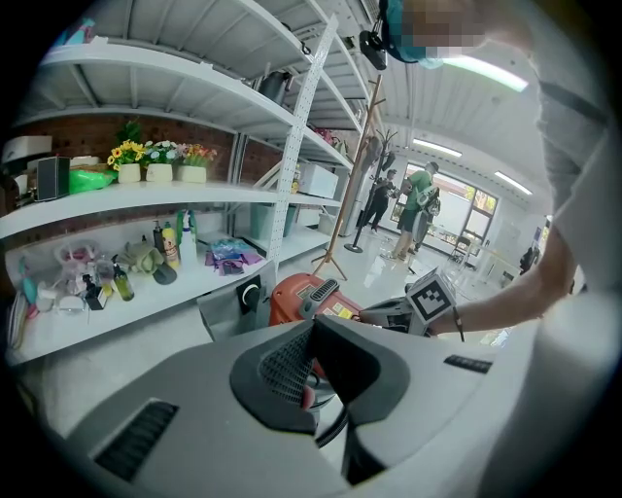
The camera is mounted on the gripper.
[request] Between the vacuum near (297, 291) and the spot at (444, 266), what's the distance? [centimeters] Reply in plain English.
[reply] The actual distance between the vacuum near (297, 291) and the spot at (444, 266) is close to 390.4 centimeters.
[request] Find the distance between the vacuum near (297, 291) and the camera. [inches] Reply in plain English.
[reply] Along the camera's viewing axis, the vacuum near (297, 291) is 13.7 inches out.
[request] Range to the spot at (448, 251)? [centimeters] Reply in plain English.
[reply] In camera coordinates, the spot at (448, 251) has a depth of 403.7 centimeters.
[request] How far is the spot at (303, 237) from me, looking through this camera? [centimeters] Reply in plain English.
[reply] The z-distance from the camera to the spot at (303, 237) is 152.0 centimeters.
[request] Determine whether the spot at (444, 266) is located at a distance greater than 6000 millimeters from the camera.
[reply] no
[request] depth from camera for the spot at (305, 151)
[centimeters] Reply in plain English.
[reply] Relative to the camera, the spot at (305, 151) sits at a depth of 126.5 centimeters.
